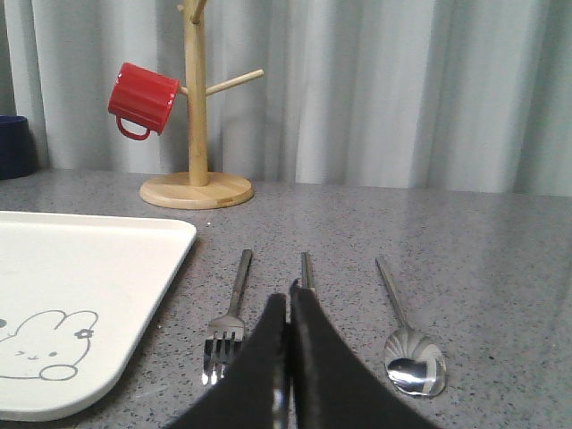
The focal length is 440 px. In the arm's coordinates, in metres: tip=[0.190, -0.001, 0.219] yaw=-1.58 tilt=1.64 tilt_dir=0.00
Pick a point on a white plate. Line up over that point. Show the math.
White plate: at (86, 279)
Going straight down, the gripper lands: below the image
Gap right in the image: about -0.163 m
Gap up in the image: about 0.223 m
Image right, in the arm's axes = (cos(yaw), sin(yaw)) = (cos(-1.58), sin(-1.58)) = (-0.009, -1.000)
Image up, in the arm's axes = (-sin(yaw), cos(yaw)) = (1.000, -0.009)
Move = gap right * image right + gap up * image up = -0.163 * (-0.009, -1.000) + 0.223 * (1.000, -0.009) = (0.224, 0.161) m
New position = tip + move = (0.190, -0.001) + (0.224, 0.161) = (0.414, 0.160) m
Length of the move = sqrt(0.224^2 + 0.161^2) = 0.276 m
Lined up to begin with (within 0.02 m)? 0.276 >= 0.02, so no
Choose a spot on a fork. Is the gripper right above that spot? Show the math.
Fork: at (225, 330)
Going straight down, the gripper lands: below the image
Gap right in the image: about -0.039 m
Gap up in the image: about 0.144 m
Image right, in the arm's axes = (cos(yaw), sin(yaw)) = (cos(-1.58), sin(-1.58)) = (-0.009, -1.000)
Image up, in the arm's axes = (-sin(yaw), cos(yaw)) = (1.000, -0.009)
Move = gap right * image right + gap up * image up = -0.039 * (-0.009, -1.000) + 0.144 * (1.000, -0.009) = (0.144, 0.038) m
New position = tip + move = (0.190, -0.001) + (0.144, 0.038) = (0.334, 0.037) m
Length of the move = sqrt(0.144^2 + 0.038^2) = 0.149 m
Lined up (within 0.02 m)? 0.149 >= 0.02, so no
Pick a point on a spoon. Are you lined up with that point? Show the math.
Spoon: at (414, 361)
Going straight down, the gripper lands: below the image
Gap right in the image: about 0.079 m
Gap up in the image: about 0.134 m
Image right, in the arm's axes = (cos(yaw), sin(yaw)) = (cos(-1.58), sin(-1.58)) = (-0.009, -1.000)
Image up, in the arm's axes = (-sin(yaw), cos(yaw)) = (1.000, -0.009)
Move = gap right * image right + gap up * image up = 0.079 * (-0.009, -1.000) + 0.134 * (1.000, -0.009) = (0.133, -0.080) m
New position = tip + move = (0.190, -0.001) + (0.133, -0.080) = (0.323, -0.081) m
Length of the move = sqrt(0.133^2 + (-0.080)^2) = 0.155 m
Lined up (within 0.02 m)? 0.155 >= 0.02, so no
